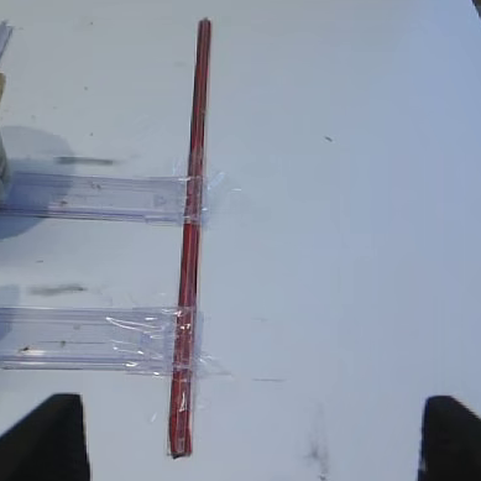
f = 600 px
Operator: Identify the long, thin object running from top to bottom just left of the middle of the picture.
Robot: It is a long, thin red strip or rod.
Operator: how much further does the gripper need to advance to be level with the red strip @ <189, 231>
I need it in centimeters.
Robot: 27.2
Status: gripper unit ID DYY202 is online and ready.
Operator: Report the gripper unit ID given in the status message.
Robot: DYY202
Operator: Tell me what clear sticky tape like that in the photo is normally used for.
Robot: It is normally used for sticking or holding things together.
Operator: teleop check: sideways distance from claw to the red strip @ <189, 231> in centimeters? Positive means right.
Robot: -4.0
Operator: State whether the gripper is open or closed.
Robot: It is open.
